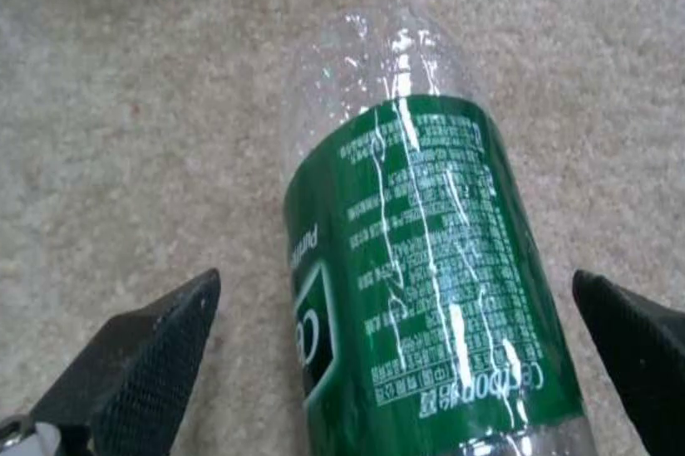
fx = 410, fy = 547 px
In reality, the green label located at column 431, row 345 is 7 centimetres wide.
